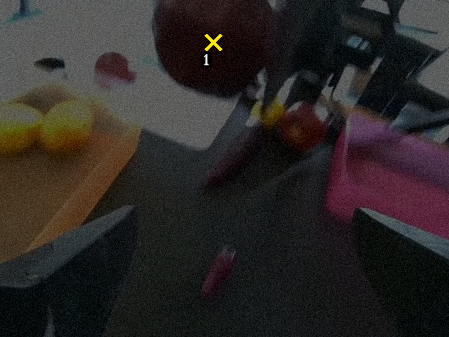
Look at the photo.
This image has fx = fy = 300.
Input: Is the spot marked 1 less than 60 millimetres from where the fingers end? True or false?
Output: False.
